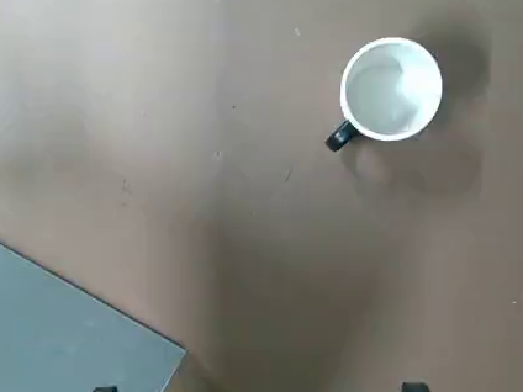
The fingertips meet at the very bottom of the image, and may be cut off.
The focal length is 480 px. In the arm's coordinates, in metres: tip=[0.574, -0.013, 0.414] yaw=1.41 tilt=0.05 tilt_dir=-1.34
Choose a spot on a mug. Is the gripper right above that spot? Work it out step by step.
Mug: pixel (392, 91)
Going straight down, the gripper lands at: (302, 221)
Offset right in the picture ≈ 0.101 m
Offset up in the picture ≈ 0.146 m
Picture right, in the arm's axes = (cos(yaw), sin(yaw)) = (cos(1.41), sin(1.41)) = (0.160, 0.987)
Picture up, in the arm's axes = (-sin(yaw), cos(yaw)) = (-0.987, 0.160)
Move = offset right × picture right + offset up × picture up = 0.101 × (0.160, 0.987) + 0.146 × (-0.987, 0.160) = (-0.128, 0.123) m
New position = tip + move = (0.574, -0.013) + (-0.128, 0.123) = (0.446, 0.110) m
Length of the move = √((-0.128)² + 0.123²) = 0.178 m
Lined up (within 0.02 m)? 0.178 ≥ 0.02, so no
